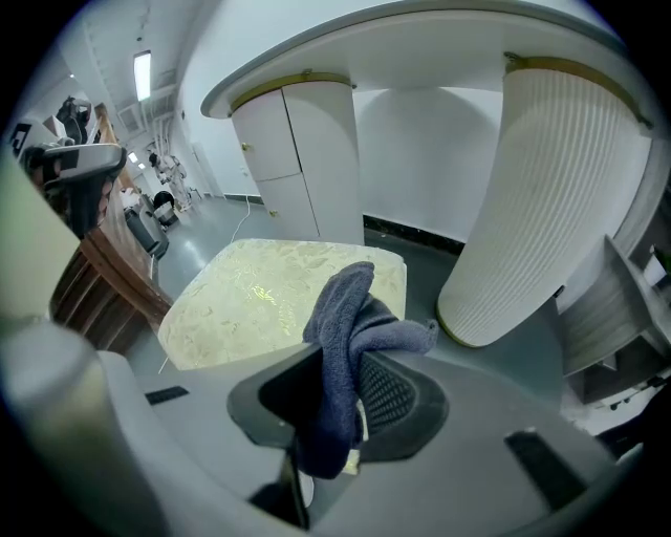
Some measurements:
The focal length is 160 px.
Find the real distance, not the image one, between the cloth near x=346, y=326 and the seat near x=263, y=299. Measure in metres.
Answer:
Straight line: 0.117 m.
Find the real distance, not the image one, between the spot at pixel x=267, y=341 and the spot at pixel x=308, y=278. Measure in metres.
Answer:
Straight line: 0.082 m.
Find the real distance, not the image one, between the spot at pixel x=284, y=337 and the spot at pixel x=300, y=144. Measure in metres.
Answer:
Straight line: 0.433 m.
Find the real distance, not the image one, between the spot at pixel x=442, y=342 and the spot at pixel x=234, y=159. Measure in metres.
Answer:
Straight line: 2.334 m.
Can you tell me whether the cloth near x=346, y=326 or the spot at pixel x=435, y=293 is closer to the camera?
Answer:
The cloth near x=346, y=326 sits closer.
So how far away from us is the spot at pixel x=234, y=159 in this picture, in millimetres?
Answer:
Its depth is about 1402 mm.
